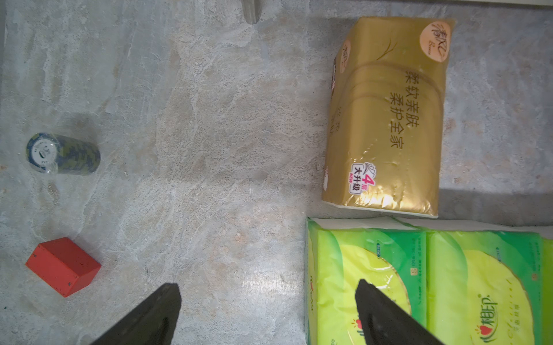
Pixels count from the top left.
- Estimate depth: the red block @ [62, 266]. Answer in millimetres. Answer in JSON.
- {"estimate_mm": 208}
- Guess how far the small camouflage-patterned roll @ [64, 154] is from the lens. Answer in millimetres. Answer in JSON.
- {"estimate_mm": 197}
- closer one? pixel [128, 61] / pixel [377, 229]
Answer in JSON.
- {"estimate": "pixel [377, 229]"}
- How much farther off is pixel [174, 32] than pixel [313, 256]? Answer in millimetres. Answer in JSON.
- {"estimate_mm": 51}
